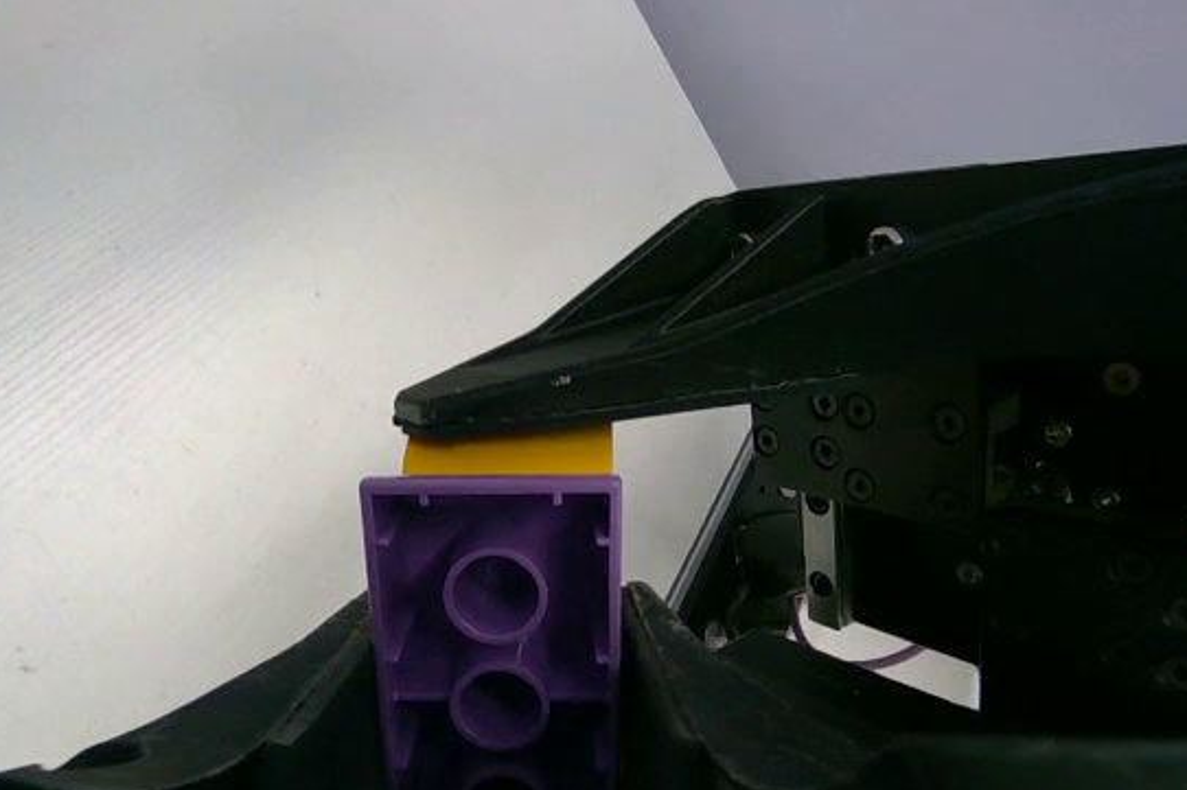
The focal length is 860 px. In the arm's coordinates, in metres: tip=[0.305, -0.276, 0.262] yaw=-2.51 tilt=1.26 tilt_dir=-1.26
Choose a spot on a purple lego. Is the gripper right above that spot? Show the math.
Purple lego: at (493, 572)
Where the gripper would land: (71, 656)
Error right in the image ≈ -0.020 m (measured parallel to the ground, though from here the point appears right of the landing spot)
Error up in the image ≈ 0.000 m
Image right, in the arm's axes = (cos(yaw), sin(yaw)) = (cos(-2.51), sin(-2.51)) = (-0.807, -0.590)
Image up, in the arm's axes = (-sin(yaw), cos(yaw)) = (0.590, -0.807)
Move = error right × image right + error up × image up = -0.020 × (-0.807, -0.590) + 0.000 × (0.590, -0.807) = (0.016, 0.012) m
New position = tip + move = (0.305, -0.276) + (0.016, 0.012) = (0.321, -0.264) m
Length of the move = √(0.016² + 0.012²) = 0.02000 m
Lined up (within 0.02 m)? 0.02000 ≥ 0.02, so no
